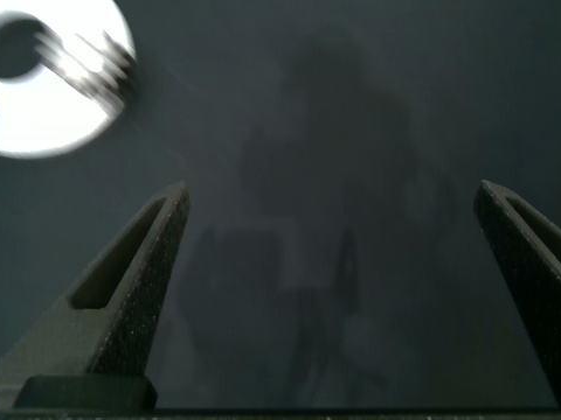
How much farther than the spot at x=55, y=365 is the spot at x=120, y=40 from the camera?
around 19.6 cm

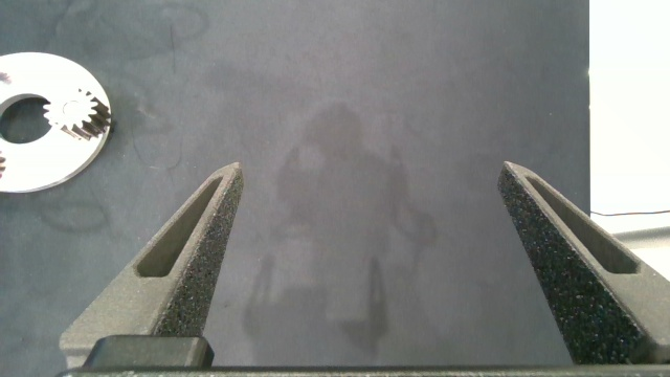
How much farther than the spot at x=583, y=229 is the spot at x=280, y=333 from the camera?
around 21.5 cm

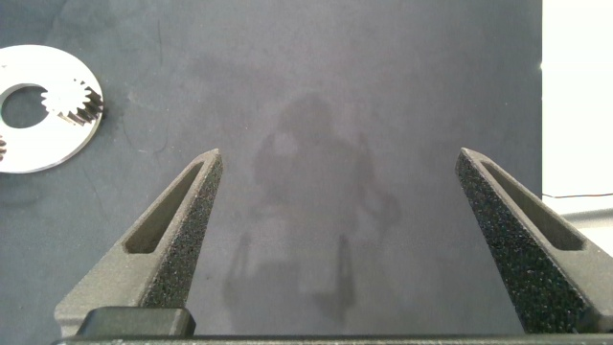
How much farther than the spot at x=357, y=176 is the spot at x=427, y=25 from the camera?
around 6.3 cm

